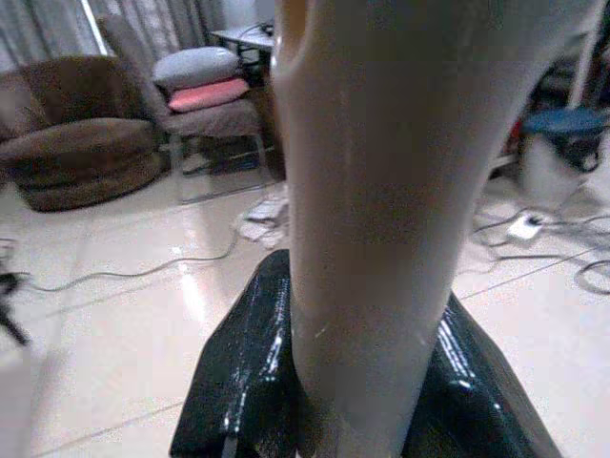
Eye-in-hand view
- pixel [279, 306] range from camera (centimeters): 6.3
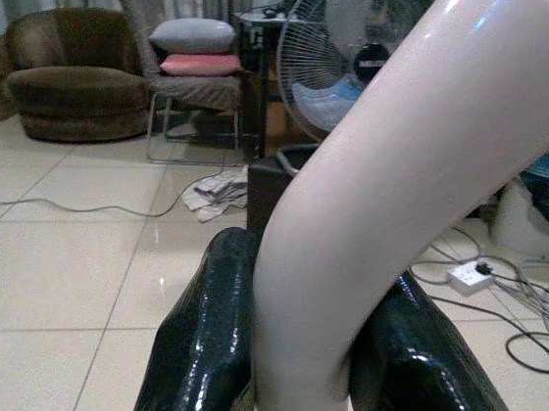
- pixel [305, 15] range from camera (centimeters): 91.2
